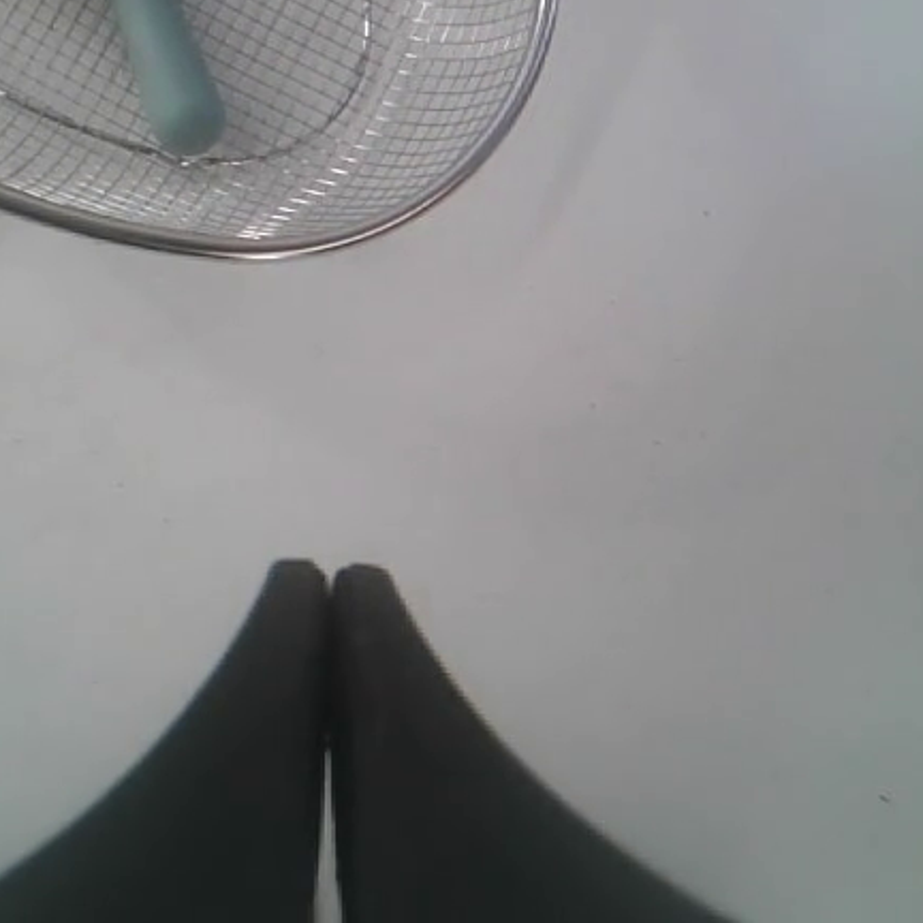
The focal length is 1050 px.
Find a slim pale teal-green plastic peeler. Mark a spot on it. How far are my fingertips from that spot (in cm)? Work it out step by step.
Where the fingertips would meet: at (343, 663), depth ≈ 12.0 cm
Slim pale teal-green plastic peeler: at (182, 101), depth ≈ 32.7 cm
Ahead = object depth - fingertip depth = 32.7 - 12.0 = 20.7 cm
Right of the fingertips ≈ -4.7 cm
Down from the fingertips ≈ -11.6 cm
Straight-line distance = √(ahead² + right² + down²) = √(20.7² + (-4.7)² + (-11.6)²) = 24.2 cm
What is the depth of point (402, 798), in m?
0.07
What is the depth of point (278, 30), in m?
0.37
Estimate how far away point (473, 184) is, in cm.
37.9
